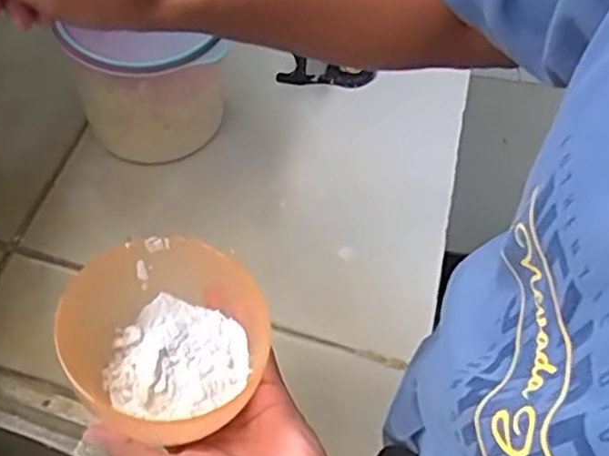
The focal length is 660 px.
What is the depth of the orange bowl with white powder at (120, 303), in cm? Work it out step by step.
Endpoints: (53, 337), (272, 337)
Real size: about 13.4 cm
Apparent size = 272 - 53 = 219 px
Depth = focal length * real size / apparent size = 660 * 13.4 / 219 = 40.4 cm
